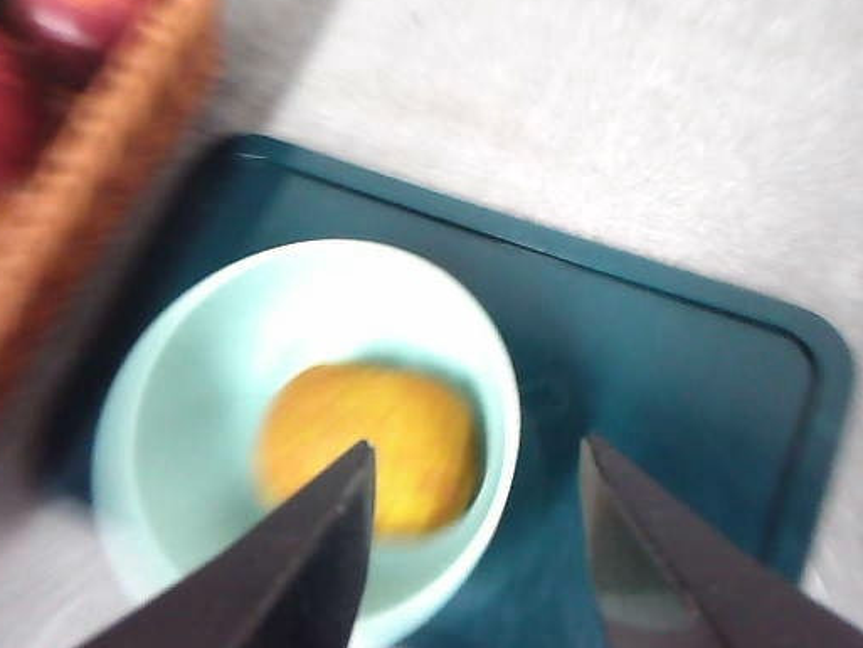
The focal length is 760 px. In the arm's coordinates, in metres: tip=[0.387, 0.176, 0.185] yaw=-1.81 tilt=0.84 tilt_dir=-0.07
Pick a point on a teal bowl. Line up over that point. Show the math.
Teal bowl: pixel (290, 308)
Spot straight below the gripper: (552, 565)
Offset right in the image: about -0.086 m
Offset up in the image: about 0.081 m
Image right, in the arm's axes = (cos(yaw), sin(yaw)) = (cos(-1.81), sin(-1.81)) = (-0.237, -0.972)
Image up, in the arm's axes = (-sin(yaw), cos(yaw)) = (0.972, -0.237)
Move = offset right * image right + offset up * image up = -0.086 * (-0.237, -0.972) + 0.081 * (0.972, -0.237) = (0.099, 0.064) m
Target = tip + move = (0.387, 0.176) + (0.099, 0.064) = (0.486, 0.240) m
Distance to move = sqrt(0.099^2 + 0.064^2) = 0.118 m
Lined up to begin with (within 0.02 m)? 0.118 >= 0.02, so no
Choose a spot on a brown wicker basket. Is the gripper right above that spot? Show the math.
Brown wicker basket: pixel (7, 254)
Spot straight below the gripper: (552, 565)
Offset right in the image: about -0.173 m
Offset up in the image: about 0.092 m
Image right, in the arm's axes = (cos(yaw), sin(yaw)) = (cos(-1.81), sin(-1.81)) = (-0.237, -0.972)
Image up, in the arm's axes = (-sin(yaw), cos(yaw)) = (0.972, -0.237)
Move = offset right * image right + offset up * image up = -0.173 * (-0.237, -0.972) + 0.092 * (0.972, -0.237) = (0.130, 0.146) m
Target = tip + move = (0.387, 0.176) + (0.130, 0.146) = (0.517, 0.322) m
Distance to move = sqrt(0.130^2 + 0.146^2) = 0.195 m
Lined up (within 0.02 m)? 0.195 >= 0.02, so no
